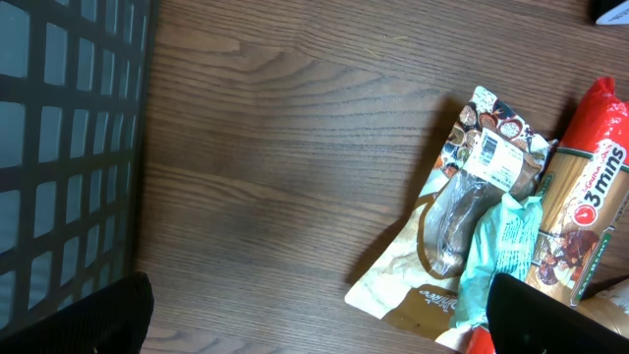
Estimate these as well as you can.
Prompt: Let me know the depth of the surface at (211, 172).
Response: 29.9 centimeters.

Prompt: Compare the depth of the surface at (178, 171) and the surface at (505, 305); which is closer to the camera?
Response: The surface at (505, 305).

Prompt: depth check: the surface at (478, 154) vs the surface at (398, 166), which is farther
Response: The surface at (398, 166).

